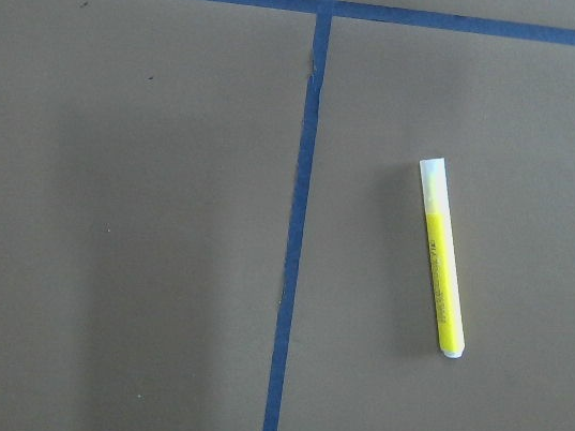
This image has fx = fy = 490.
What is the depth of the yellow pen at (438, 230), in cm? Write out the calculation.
True size ≈ 13.4 cm
Edges: (431, 160), (453, 357)
Size in pixels = sqrt((453 - 431)^2 + (357 - 160)^2) = 198 px
Distance = focal length * true size / size in pixels = 490 * 13.4 / 198 = 33.2 cm
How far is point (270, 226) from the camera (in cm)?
33.6
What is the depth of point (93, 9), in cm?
32.9
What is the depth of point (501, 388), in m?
0.341
